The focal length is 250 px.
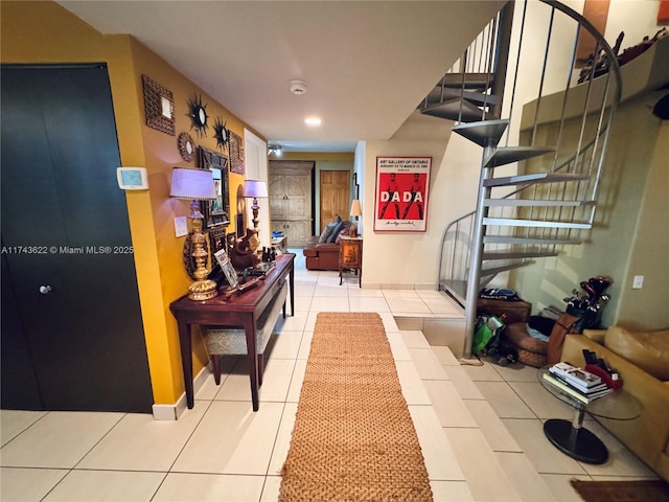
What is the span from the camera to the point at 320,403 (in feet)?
5.72

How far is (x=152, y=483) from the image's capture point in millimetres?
1260

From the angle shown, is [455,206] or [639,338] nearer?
[639,338]

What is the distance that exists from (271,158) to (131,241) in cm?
567

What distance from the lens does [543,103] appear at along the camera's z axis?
10.2 ft

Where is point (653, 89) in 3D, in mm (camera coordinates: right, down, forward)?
(2657, -1344, 2094)

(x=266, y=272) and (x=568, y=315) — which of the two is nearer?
(x=266, y=272)

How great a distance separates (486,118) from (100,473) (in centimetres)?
357

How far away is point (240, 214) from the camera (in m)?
2.79

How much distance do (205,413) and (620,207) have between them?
155 inches

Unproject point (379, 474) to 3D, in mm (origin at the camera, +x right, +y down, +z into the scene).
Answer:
(232, 1138, 1283)

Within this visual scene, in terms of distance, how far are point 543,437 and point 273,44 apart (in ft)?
10.6

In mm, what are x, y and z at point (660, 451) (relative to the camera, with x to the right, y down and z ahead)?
(2027, 1246, 1566)

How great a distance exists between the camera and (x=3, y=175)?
4.58ft

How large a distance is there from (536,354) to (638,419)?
1043mm

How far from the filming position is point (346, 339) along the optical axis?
2.52 meters

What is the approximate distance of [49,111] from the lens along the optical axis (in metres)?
1.36

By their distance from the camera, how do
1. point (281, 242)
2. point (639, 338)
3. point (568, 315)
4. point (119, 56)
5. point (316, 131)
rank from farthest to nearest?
point (281, 242)
point (316, 131)
point (568, 315)
point (639, 338)
point (119, 56)

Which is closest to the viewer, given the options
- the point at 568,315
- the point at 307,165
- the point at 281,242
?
the point at 568,315

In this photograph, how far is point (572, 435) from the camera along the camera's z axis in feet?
6.10

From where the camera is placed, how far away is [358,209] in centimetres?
410

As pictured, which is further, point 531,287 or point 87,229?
point 531,287

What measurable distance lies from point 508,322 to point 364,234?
7.23 ft
